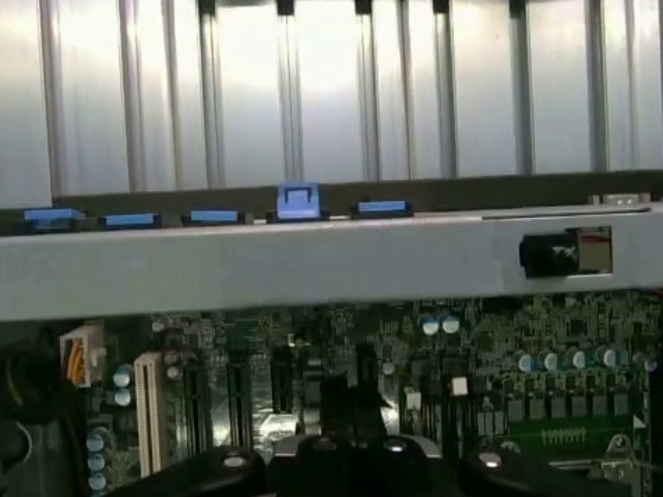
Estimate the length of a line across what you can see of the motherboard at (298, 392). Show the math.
Real span ~ 27.2 cm
Opposite edges: (85, 408), (653, 368)
Span in the image = sqrt((653 - 85)**2 + (408 - 368)**2) = 569 px
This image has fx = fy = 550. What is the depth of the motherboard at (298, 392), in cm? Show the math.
Depth = focal length * real span / span in the image = 550 * 27.2 / 569 = 26.3 cm
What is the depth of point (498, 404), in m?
0.266
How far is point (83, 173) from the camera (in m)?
0.276
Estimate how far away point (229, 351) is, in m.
0.262
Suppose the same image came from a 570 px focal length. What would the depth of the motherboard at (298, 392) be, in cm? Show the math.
Depth = focal length * real span / span in the image = 570 * 27.2 / 569 = 27.2 cm
